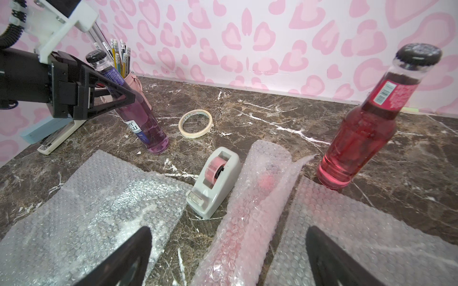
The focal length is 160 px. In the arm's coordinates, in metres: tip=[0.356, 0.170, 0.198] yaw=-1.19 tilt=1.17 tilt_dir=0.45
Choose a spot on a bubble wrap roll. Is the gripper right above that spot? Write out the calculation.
Bubble wrap roll: at (231, 264)
Spot straight below the gripper: (243, 261)
Offset right in the image: about -0.014 m
Offset up in the image: about -0.003 m
Image right, in the arm's axes = (cos(yaw), sin(yaw)) = (cos(-1.19), sin(-1.19)) = (0.372, -0.928)
Image up, in the arm's axes = (-sin(yaw), cos(yaw)) = (0.928, 0.372)
Move = offset right * image right + offset up * image up = -0.014 * (0.372, -0.928) + (-0.003) * (0.928, 0.372) = (-0.008, 0.012) m
New position = tip + move = (0.356, 0.170) + (-0.008, 0.012) = (0.348, 0.182) m
Length of the move = sqrt((-0.008)^2 + 0.012^2) = 0.014 m
Lined up (within 0.02 m)? 0.014 < 0.02, so yes
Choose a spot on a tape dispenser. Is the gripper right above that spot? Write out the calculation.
Tape dispenser: at (218, 176)
Spot straight below the gripper: (243, 261)
Offset right in the image: about -0.039 m
Offset up in the image: about 0.119 m
Image right, in the arm's axes = (cos(yaw), sin(yaw)) = (cos(-1.19), sin(-1.19)) = (0.372, -0.928)
Image up, in the arm's axes = (-sin(yaw), cos(yaw)) = (0.928, 0.372)
Move = offset right * image right + offset up * image up = -0.039 * (0.372, -0.928) + 0.119 * (0.928, 0.372) = (0.096, 0.080) m
New position = tip + move = (0.356, 0.170) + (0.096, 0.080) = (0.452, 0.250) m
Length of the move = sqrt(0.096^2 + 0.080^2) = 0.125 m
Lined up (within 0.02 m)? 0.125 >= 0.02, so no
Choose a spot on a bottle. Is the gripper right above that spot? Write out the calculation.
Bottle: at (368, 127)
Spot straight below the gripper: (243, 261)
Offset right in the image: about 0.157 m
Offset up in the image: about 0.113 m
Image right, in the arm's axes = (cos(yaw), sin(yaw)) = (cos(-1.19), sin(-1.19)) = (0.372, -0.928)
Image up, in the arm's axes = (-sin(yaw), cos(yaw)) = (0.928, 0.372)
Move = offset right * image right + offset up * image up = 0.157 * (0.372, -0.928) + 0.113 * (0.928, 0.372) = (0.163, -0.104) m
New position = tip + move = (0.356, 0.170) + (0.163, -0.104) = (0.519, 0.066) m
Length of the move = sqrt(0.163^2 + (-0.104)^2) = 0.193 m
Lined up (within 0.02 m)? 0.193 >= 0.02, so no
